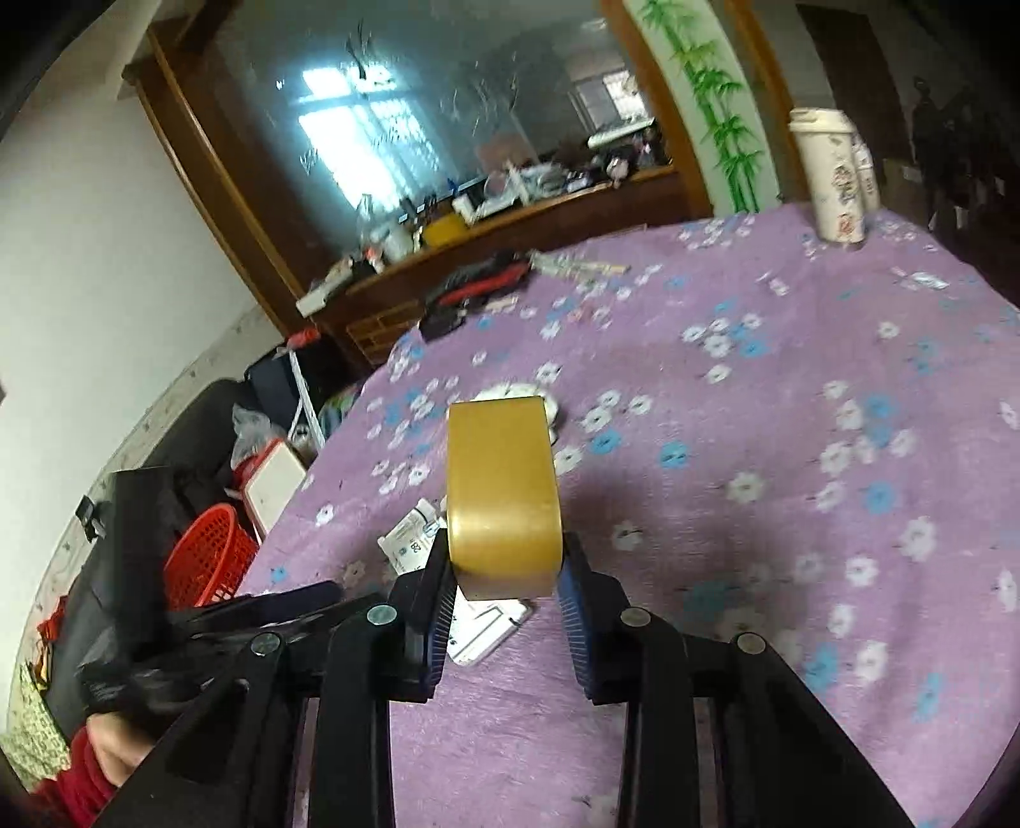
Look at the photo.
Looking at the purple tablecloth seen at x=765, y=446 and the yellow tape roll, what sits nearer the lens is the yellow tape roll.
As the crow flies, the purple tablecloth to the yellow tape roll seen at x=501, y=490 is 20.1 cm.
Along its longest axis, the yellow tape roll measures 6.4 cm.
